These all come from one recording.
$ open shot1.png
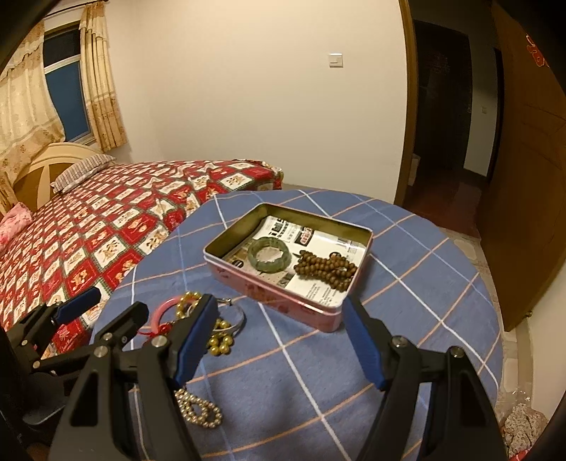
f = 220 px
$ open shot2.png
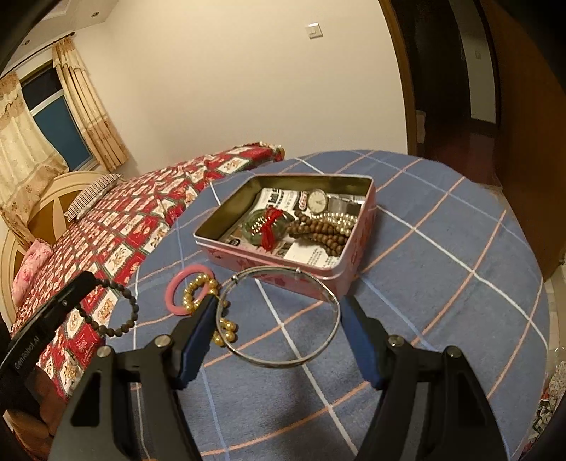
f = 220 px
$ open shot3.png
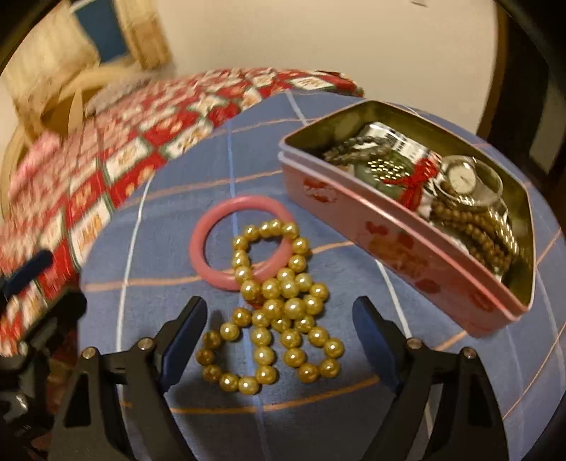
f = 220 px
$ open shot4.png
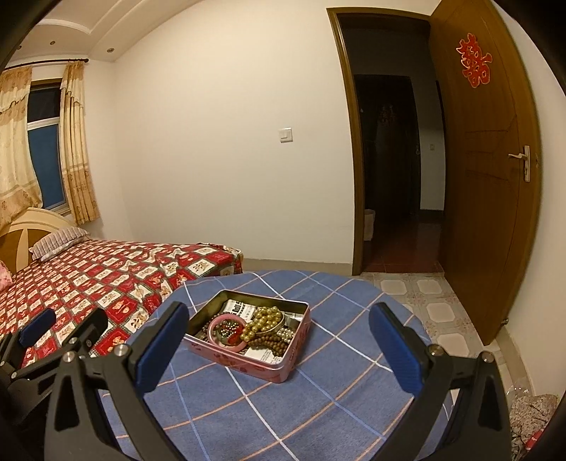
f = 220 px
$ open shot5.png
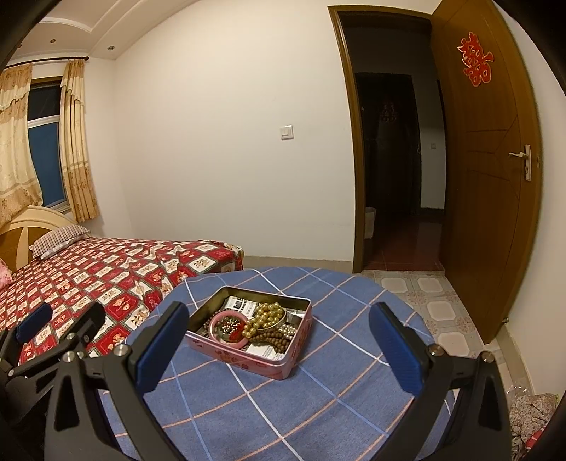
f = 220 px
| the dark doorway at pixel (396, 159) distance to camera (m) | 2.451 |
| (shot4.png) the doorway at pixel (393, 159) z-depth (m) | 2.470 |
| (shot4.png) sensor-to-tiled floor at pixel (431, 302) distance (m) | 1.120 |
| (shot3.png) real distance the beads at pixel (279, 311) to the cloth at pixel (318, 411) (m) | 0.059 |
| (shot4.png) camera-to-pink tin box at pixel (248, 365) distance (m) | 0.277 |
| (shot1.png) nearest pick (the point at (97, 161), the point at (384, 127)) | point at (384, 127) |
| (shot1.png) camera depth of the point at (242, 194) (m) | 0.481 |
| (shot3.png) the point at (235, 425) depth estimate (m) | 0.083 |
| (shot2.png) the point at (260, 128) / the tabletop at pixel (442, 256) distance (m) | 1.581 |
